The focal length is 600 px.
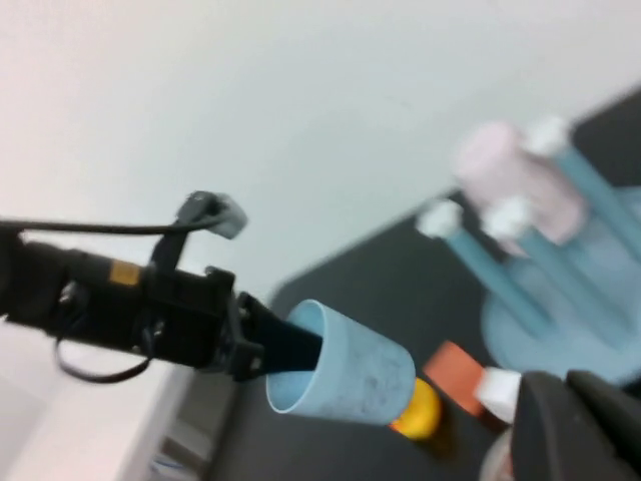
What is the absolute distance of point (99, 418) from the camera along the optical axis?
95.2 centimetres

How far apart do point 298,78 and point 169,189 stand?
275 millimetres

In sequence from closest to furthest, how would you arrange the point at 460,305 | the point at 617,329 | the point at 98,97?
the point at 617,329
the point at 460,305
the point at 98,97

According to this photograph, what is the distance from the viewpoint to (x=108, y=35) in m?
0.649

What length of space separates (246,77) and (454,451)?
0.418 m

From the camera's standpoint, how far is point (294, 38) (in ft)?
1.910

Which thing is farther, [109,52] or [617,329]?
[109,52]

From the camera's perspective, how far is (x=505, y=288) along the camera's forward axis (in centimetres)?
40.3

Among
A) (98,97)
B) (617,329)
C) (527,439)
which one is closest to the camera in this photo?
(527,439)

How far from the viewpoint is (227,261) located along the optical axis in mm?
876

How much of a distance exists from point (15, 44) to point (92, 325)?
0.492m

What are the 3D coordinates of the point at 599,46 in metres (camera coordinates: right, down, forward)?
(0.229, -0.161, 0.488)

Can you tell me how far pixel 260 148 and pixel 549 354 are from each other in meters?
0.413

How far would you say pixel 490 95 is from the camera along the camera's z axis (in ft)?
1.808

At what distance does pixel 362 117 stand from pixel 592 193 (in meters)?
0.308

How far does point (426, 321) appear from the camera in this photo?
54.1 centimetres

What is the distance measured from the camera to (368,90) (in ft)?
1.962

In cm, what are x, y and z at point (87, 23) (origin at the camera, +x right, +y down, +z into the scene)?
(-23.8, -23.7, 64.6)

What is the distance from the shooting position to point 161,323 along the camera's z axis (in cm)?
36.0

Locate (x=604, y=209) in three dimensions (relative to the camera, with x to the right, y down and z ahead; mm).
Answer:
(173, -22, 362)

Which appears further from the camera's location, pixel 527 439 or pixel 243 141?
pixel 243 141

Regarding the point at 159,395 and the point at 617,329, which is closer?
the point at 617,329

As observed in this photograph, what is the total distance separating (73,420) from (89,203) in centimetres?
40.5
